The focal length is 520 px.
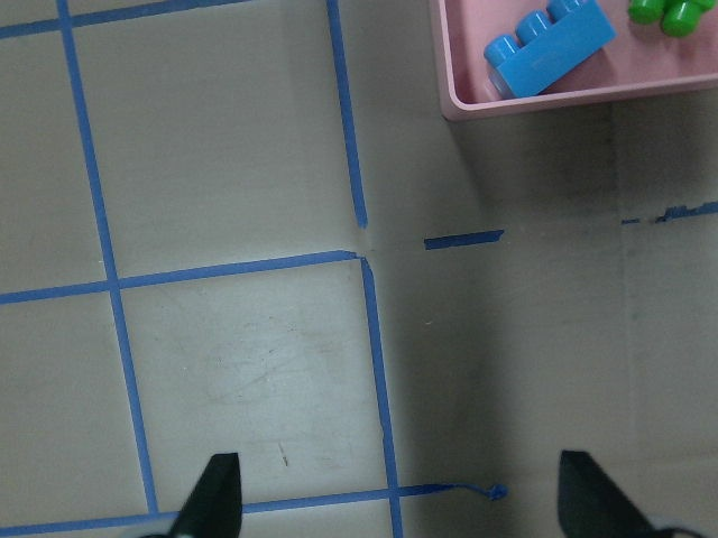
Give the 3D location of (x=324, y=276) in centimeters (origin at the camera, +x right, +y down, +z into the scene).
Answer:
(-3.5, 0.5, 48.7)

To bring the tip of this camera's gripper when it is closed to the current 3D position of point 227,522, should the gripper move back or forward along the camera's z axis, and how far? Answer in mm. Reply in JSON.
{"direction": "back", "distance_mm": 30}

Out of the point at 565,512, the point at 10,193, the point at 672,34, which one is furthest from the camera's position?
the point at 10,193

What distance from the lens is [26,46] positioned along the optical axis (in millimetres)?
465

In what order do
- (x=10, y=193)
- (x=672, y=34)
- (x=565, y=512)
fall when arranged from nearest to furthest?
(x=565, y=512), (x=672, y=34), (x=10, y=193)

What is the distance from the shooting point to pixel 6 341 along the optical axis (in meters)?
0.499

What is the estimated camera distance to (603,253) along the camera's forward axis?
48.2 centimetres

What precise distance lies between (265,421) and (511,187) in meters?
0.322

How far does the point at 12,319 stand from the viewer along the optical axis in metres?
0.496

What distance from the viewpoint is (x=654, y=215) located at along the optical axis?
0.477 m

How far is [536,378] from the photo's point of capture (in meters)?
0.497

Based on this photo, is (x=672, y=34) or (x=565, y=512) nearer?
(x=565, y=512)

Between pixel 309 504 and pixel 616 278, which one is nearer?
pixel 616 278

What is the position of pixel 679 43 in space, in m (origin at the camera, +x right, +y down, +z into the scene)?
(0.279, -0.201, 0.455)

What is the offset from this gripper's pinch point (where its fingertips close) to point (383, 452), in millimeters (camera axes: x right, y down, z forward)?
(8, 119, 347)

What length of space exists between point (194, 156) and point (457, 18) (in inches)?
10.39

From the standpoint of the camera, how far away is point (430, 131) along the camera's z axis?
470 mm

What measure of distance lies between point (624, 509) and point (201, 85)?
46.3cm

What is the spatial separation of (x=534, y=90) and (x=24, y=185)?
464 mm

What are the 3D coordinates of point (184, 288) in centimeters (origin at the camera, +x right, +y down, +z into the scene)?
(-16.7, 1.6, 49.1)

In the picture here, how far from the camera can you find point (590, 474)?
12.8cm

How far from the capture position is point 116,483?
1.691 feet

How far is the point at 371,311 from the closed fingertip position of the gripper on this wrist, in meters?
0.331

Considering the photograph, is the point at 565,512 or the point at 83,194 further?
the point at 83,194

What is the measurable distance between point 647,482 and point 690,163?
308 mm

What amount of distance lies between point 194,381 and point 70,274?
155mm

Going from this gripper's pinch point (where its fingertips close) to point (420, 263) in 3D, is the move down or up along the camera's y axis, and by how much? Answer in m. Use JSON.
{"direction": "up", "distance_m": 0.064}
